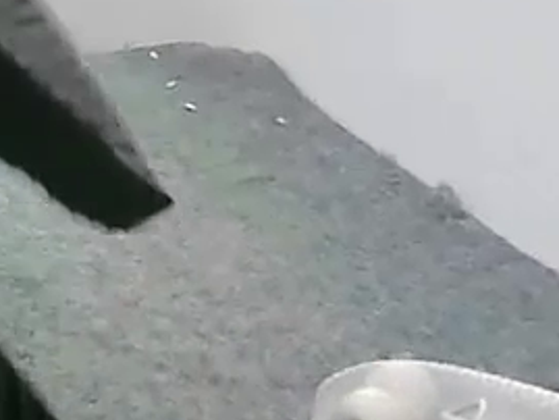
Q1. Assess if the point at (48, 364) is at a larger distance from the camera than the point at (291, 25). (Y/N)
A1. N.

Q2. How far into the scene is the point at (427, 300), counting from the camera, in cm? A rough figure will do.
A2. Around 51 cm.

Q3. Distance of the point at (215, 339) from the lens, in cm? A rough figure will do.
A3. Around 45 cm.

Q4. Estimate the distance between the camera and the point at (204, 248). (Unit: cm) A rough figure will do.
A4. Around 52 cm.

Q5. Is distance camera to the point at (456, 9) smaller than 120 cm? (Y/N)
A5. Y.

